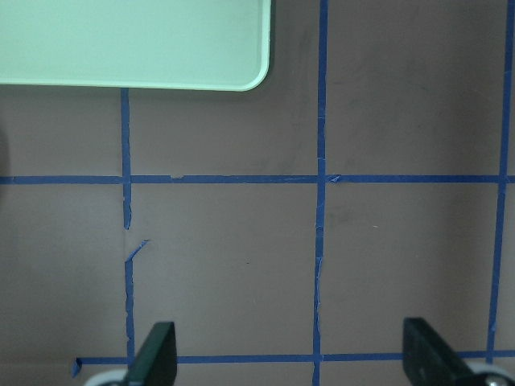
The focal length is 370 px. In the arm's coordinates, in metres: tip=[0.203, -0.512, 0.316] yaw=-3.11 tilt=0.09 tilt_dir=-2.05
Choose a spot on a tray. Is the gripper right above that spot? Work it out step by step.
Tray: pixel (197, 44)
Spot straight below the gripper: (260, 232)
Gap right in the picture ≈ -0.071 m
Gap up in the picture ≈ 0.233 m
Picture right, in the arm's axes = (cos(yaw), sin(yaw)) = (cos(-3.11), sin(-3.11)) = (-1.000, -0.032)
Picture up, in the arm's axes = (-sin(yaw), cos(yaw)) = (0.032, -1.000)
Move = gap right × picture right + gap up × picture up = -0.071 × (-1.000, -0.032) + 0.233 × (0.032, -1.000) = (0.078, -0.231) m
New position = tip + move = (0.203, -0.512) + (0.078, -0.231) = (0.281, -0.743) m
Distance to move = √(0.078² + (-0.231)²) = 0.244 m
Lined up (within 0.02 m)? 0.244 ≥ 0.02, so no
